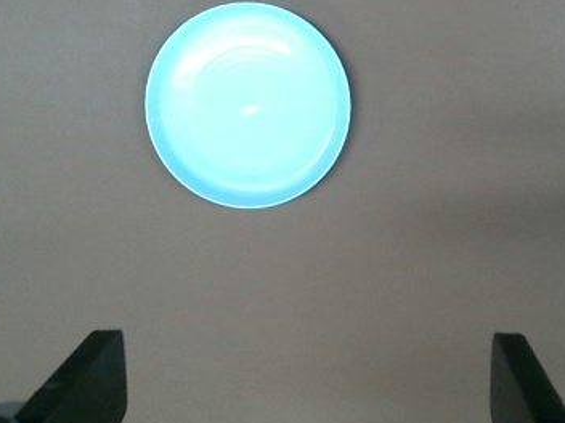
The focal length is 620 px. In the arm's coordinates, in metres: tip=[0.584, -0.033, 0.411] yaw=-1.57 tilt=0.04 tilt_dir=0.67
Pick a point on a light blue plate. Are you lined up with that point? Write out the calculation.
Light blue plate: at (247, 87)
Where the gripper would land: (347, 174)
Error right in the picture ≈ -0.089 m
Error up in the picture ≈ 0.082 m
Picture right, in the arm's axes = (cos(yaw), sin(yaw)) = (cos(-1.57), sin(-1.57)) = (0.001, -1.000)
Picture up, in the arm's axes = (-sin(yaw), cos(yaw)) = (1.000, 0.001)
Move = error right * picture right + error up * picture up = -0.089 * (0.001, -1.000) + 0.082 * (1.000, 0.001) = (0.082, 0.089) m
Target = tip + move = (0.584, -0.033) + (0.082, 0.089) = (0.666, 0.056) m
Distance to move = sqrt(0.082^2 + 0.089^2) = 0.121 m
Lined up (within 0.02 m)? 0.121 >= 0.02, so no
